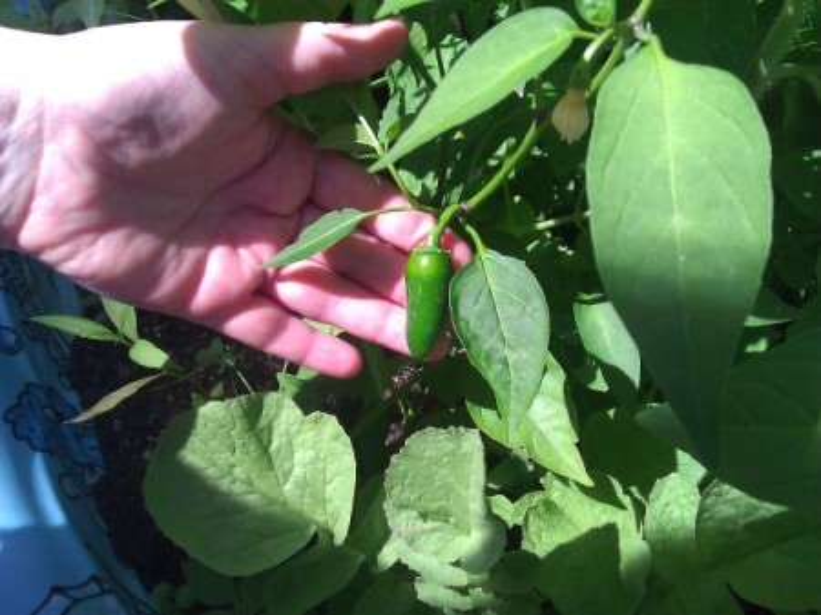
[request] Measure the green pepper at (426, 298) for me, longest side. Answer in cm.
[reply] The longest side of the green pepper at (426, 298) is approximately 4.3 cm.
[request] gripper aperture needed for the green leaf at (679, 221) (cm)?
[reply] The real width of the green leaf at (679, 221) is roughly 4.8 cm.
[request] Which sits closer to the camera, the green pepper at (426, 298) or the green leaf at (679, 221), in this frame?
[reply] Between the green pepper at (426, 298) and the green leaf at (679, 221), the lens is nearest to the green leaf.
